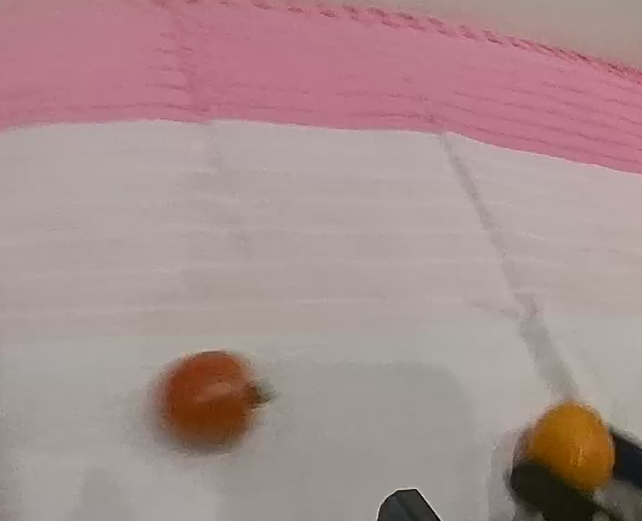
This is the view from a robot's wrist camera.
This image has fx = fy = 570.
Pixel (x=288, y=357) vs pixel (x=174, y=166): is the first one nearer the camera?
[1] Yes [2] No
1
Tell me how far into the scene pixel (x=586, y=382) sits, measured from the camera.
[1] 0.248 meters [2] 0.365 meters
1
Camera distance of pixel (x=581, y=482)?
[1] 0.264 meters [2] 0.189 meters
2
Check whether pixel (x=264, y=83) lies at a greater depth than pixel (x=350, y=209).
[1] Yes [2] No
1
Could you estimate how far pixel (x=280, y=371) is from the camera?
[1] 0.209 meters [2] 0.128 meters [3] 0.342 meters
1
